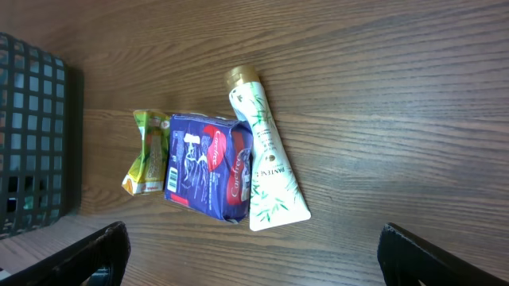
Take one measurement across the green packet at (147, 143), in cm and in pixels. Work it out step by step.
Real span ≈ 13.3 cm
Opposite edges: (141, 194), (152, 110)
Apparent span = √((152 - 141)² + (194 - 110)²) = 85 px
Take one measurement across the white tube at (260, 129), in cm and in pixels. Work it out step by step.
Real span ≈ 20.9 cm
Opposite edges: (246, 66), (281, 224)
Apparent span = √((281 - 246)² + (224 - 66)²) = 162 px
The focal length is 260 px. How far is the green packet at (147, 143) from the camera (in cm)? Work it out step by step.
Depth = focal length × real span / apparent span = 260 × 13.3 / 85 = 40.7 cm
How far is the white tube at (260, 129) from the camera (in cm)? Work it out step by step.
Depth = focal length × real span / apparent span = 260 × 20.9 / 162 = 33.5 cm
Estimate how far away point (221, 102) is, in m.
0.40
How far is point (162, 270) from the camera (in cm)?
42.8
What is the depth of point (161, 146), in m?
0.41
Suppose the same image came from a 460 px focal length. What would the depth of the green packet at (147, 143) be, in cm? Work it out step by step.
Depth = focal length × real span / apparent span = 460 × 13.3 / 85 = 72.0 cm
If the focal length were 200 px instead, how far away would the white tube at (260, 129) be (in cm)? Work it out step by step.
Depth = focal length × real span / apparent span = 200 × 20.9 / 162 = 25.8 cm
